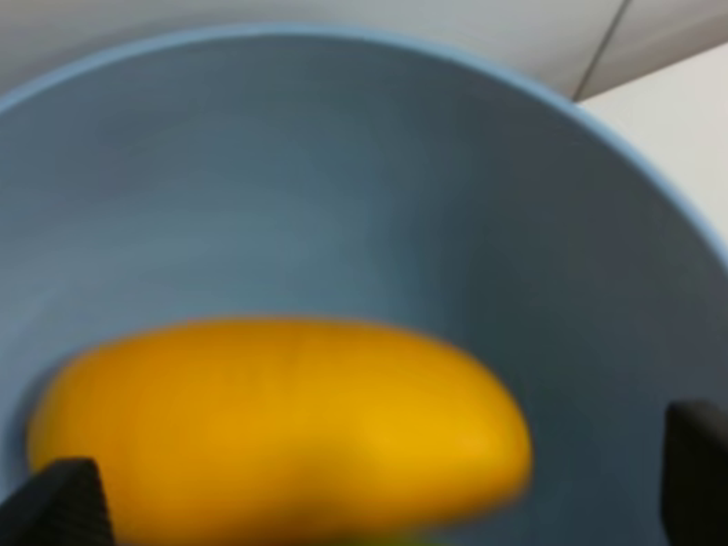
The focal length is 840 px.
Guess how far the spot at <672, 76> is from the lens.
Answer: 301 mm
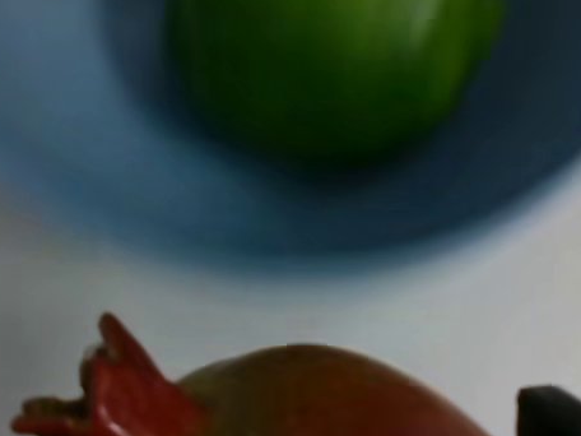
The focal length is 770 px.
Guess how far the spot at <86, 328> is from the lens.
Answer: 209 mm
